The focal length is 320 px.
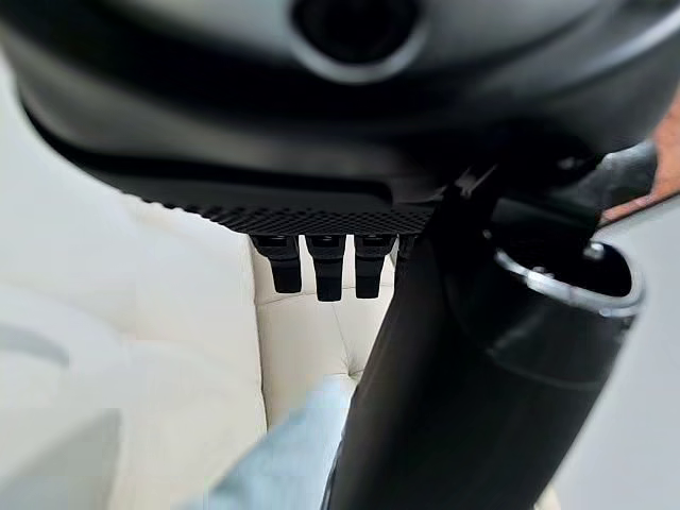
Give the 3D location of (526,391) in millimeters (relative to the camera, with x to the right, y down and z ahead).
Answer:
(32, 23, 61)

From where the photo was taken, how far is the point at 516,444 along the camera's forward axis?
0.212ft

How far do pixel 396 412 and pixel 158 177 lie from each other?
71 millimetres

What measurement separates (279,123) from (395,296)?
4.7 cm

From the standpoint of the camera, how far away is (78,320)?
0.28 m

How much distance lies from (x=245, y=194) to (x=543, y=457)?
0.08 m

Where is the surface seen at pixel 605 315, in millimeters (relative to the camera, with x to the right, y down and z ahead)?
(42, 8, 54)

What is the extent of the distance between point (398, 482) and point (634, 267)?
0.226 ft

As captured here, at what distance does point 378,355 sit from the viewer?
8.4 centimetres

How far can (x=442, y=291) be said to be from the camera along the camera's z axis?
6.3 centimetres

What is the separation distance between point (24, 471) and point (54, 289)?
0.448ft

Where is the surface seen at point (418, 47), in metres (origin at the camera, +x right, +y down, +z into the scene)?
(0.009, -0.031, 0.045)

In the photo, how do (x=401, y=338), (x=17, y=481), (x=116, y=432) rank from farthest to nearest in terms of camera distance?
(x=116, y=432)
(x=17, y=481)
(x=401, y=338)

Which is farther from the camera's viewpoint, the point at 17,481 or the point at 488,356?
the point at 17,481

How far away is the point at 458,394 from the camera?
6.4 cm

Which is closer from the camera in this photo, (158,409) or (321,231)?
(321,231)

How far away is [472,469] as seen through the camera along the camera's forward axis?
68 millimetres

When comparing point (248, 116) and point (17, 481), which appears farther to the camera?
point (17, 481)

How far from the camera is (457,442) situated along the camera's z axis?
0.07 m

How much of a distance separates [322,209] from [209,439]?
0.40 m

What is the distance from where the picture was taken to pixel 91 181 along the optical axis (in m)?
0.35

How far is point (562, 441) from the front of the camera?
0.07 meters

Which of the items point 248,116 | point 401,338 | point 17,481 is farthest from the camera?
point 17,481
